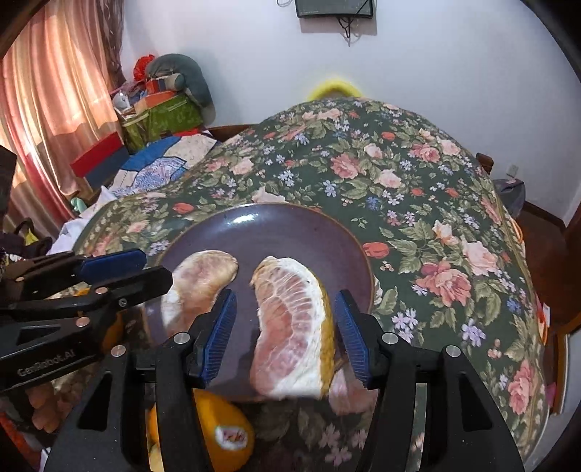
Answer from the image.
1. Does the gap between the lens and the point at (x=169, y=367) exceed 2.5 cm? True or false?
True
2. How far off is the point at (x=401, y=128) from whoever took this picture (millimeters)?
365 mm
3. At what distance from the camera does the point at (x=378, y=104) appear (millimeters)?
419 mm
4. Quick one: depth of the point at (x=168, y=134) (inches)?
37.0 in
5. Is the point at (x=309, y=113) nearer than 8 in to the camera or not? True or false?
False
